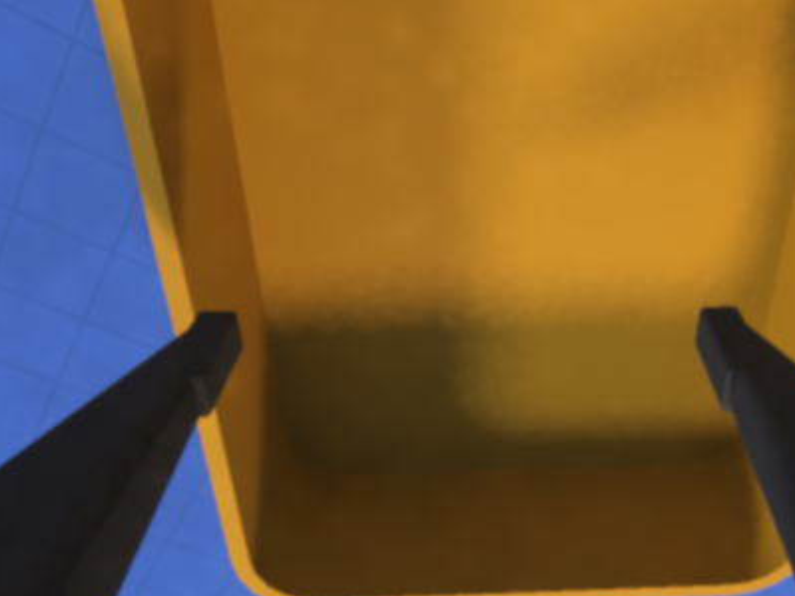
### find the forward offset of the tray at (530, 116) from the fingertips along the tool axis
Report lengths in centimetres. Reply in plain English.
The remaining forward travel before the fingers are even with the tray at (530, 116) is 5.5 centimetres.

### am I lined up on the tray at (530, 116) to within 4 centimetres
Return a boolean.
True

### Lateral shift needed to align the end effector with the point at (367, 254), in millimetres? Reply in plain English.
The side offset from the fingertips to the point at (367, 254) works out to 30 millimetres to the left.

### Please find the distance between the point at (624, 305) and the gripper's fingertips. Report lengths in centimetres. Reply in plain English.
The separation between the fingertips and the point at (624, 305) measures 7.9 centimetres.

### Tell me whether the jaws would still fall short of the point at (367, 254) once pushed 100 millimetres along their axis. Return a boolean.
False

